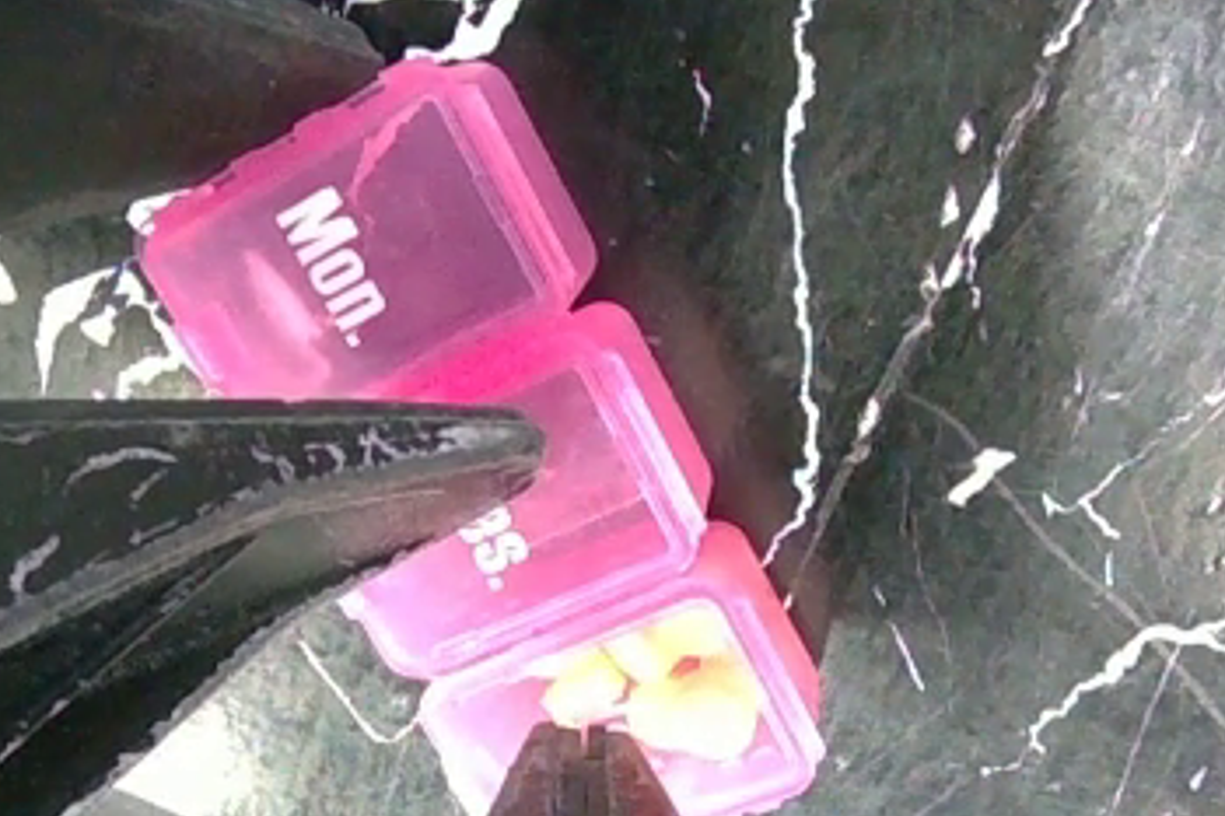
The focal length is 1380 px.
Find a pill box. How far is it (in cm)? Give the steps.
Location: (383, 243)
Edges: (299, 127), (430, 367)
Span in pixels = √((430 − 299)² + (367 − 127)²) = 273 px
Real span ≈ 2.6 cm
Distance from the camera = focal length × real span / span in pixels = 1380 × 2.6 / 273 = 13.1 cm
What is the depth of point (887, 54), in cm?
13.8
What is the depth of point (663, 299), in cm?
15.3
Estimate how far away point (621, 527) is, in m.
0.140
